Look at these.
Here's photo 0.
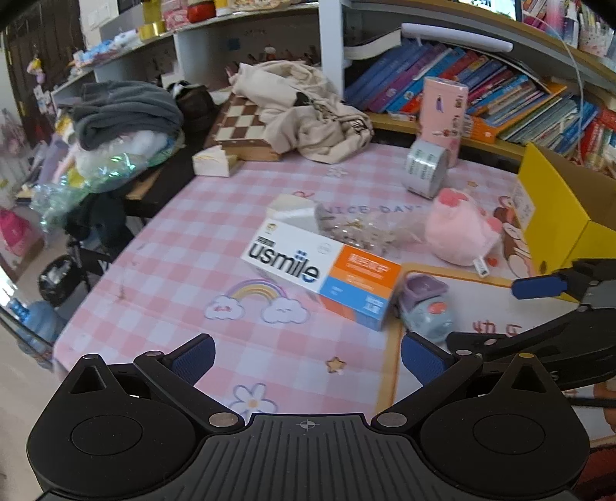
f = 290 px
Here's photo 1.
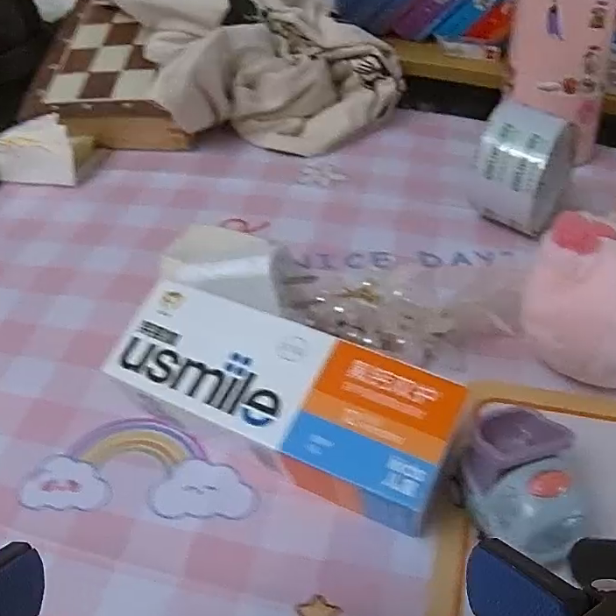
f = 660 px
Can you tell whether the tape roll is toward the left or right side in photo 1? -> right
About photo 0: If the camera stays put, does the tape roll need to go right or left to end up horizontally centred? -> left
